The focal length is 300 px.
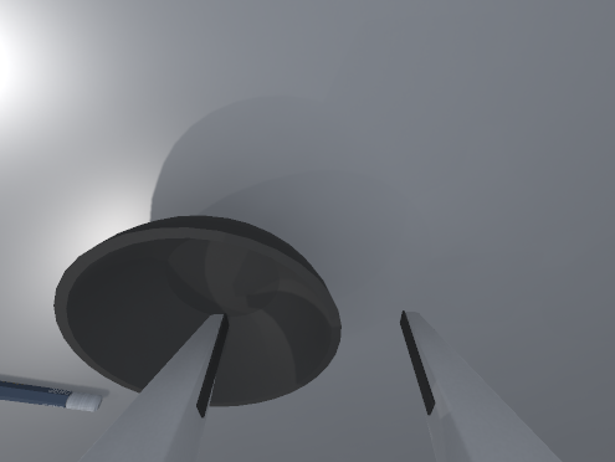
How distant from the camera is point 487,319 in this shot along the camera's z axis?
139 millimetres

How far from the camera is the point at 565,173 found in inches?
3.85

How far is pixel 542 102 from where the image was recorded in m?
0.085

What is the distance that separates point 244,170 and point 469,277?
0.099m

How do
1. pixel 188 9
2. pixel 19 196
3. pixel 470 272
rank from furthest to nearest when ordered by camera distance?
pixel 470 272 → pixel 19 196 → pixel 188 9

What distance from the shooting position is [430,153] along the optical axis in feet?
0.303

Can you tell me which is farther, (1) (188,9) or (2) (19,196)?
(2) (19,196)

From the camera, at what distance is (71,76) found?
78 mm

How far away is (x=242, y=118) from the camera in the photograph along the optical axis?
0.085 meters

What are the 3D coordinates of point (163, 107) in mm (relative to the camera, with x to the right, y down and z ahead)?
(-39, -34, 82)

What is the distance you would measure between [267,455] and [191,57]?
24.7 cm

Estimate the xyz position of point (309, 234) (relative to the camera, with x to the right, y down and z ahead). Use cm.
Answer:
(0.1, 0.1, 10.8)

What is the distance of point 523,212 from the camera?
0.106 metres

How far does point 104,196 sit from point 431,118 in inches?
4.08

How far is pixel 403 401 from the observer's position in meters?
0.179

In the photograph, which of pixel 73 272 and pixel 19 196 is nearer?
pixel 73 272

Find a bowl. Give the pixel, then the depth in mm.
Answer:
(189, 286), 115 mm

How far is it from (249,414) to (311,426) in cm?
4.2
